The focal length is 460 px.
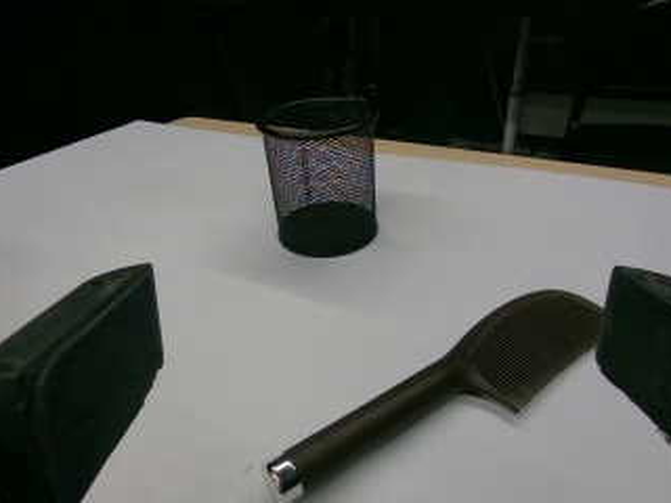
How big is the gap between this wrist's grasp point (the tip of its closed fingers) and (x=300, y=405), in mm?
144

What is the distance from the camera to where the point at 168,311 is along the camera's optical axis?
0.307 meters

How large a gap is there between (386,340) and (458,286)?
0.071 m

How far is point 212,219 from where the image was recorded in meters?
0.414

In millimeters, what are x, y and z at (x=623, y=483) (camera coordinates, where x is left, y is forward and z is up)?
(-121, 189, -97)

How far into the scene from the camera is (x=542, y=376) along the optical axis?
9.22 inches

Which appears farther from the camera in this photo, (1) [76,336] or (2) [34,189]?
(2) [34,189]

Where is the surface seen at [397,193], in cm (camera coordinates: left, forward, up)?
(-5.9, 43.2, 5.5)

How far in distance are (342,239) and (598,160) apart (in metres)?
0.883

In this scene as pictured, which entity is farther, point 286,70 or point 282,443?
point 286,70

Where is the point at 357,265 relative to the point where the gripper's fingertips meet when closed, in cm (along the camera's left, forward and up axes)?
(-0.7, 22.6, -0.4)

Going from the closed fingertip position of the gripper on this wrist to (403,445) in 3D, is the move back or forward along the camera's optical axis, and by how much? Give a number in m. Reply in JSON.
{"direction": "forward", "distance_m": 0.098}

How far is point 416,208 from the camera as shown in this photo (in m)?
0.405

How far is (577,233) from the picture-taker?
0.352 m

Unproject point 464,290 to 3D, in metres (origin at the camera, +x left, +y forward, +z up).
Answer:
(-0.086, 0.304, -0.026)

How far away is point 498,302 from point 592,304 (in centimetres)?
5.5

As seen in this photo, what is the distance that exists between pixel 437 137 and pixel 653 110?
0.704 metres

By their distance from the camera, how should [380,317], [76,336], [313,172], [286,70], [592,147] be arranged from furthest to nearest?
1. [286,70]
2. [592,147]
3. [313,172]
4. [380,317]
5. [76,336]

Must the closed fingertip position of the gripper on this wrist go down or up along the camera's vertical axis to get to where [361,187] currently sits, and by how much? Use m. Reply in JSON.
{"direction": "up", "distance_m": 0.053}

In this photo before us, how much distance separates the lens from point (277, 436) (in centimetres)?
21.9

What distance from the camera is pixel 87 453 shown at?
0.065 m

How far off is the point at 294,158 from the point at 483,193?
19.8cm

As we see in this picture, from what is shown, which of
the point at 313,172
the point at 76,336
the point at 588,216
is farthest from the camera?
the point at 588,216

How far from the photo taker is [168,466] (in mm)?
210

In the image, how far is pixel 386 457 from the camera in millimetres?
206

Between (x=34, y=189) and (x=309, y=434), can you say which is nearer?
(x=309, y=434)

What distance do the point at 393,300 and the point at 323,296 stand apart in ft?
0.153
